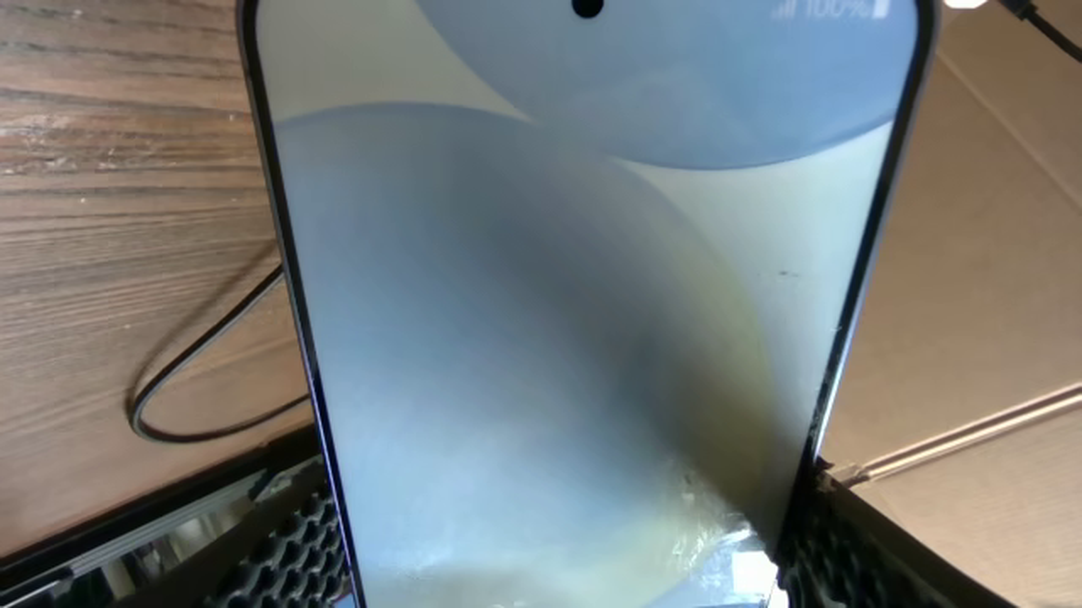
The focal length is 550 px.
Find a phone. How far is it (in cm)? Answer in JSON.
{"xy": [580, 176], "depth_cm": 6.5}
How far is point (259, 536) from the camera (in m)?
0.07
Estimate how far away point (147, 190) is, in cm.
15.4
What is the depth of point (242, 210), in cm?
18.6
